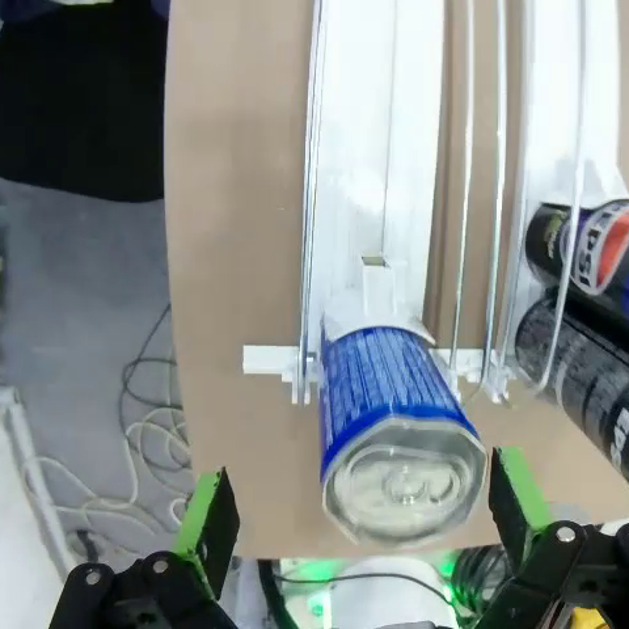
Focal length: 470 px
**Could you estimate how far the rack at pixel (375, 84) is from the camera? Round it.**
~22cm

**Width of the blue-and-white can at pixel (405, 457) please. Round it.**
~5cm

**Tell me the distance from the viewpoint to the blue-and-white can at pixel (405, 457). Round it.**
~13cm

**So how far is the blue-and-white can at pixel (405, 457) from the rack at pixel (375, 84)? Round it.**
~19cm

